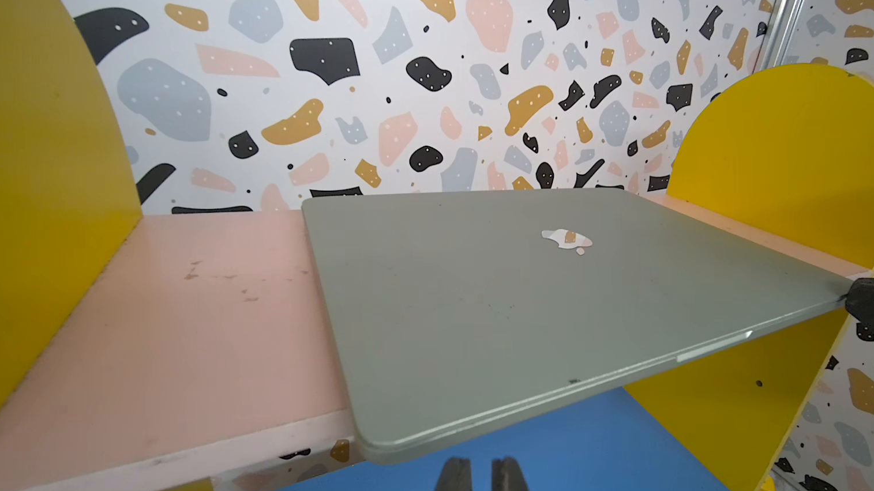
How far to the left or right of where the gripper is pointing is the laptop lid near 537,305?
A. left 1 inch
B. right 1 inch
=> B
Question for the scene: gripper goes 6 inches ahead in its facing direction — is the laptop lid near 537,305 still beyond it?
A. Yes
B. No
=> B
